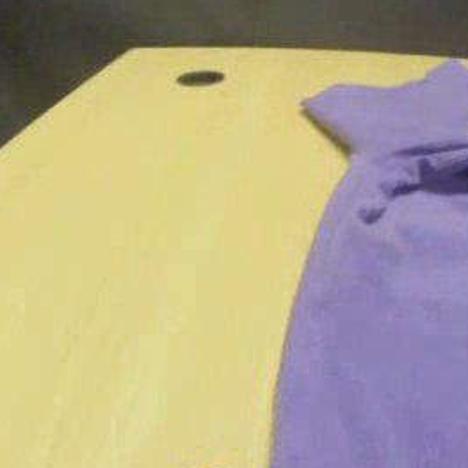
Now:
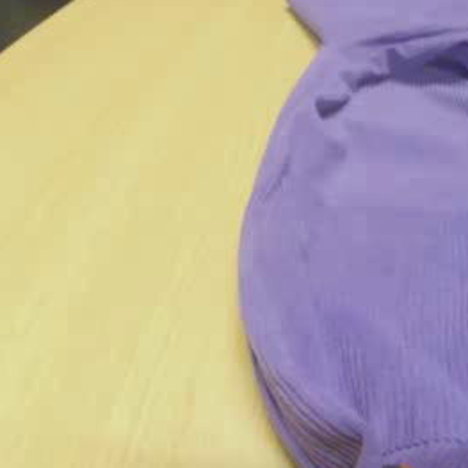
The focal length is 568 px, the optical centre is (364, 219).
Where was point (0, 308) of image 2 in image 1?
[73, 424]
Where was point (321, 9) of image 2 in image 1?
[343, 116]
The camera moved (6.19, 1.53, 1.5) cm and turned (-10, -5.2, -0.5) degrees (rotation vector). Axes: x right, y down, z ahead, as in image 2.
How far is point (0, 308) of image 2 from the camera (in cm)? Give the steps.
Same point in image 1: (73, 424)
Lens distortion: too large to triangulate
Depth ≈ 22.9 cm
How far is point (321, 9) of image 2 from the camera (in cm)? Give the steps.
Same point in image 1: (343, 116)
Lens distortion: too large to triangulate
Depth ≈ 47.3 cm
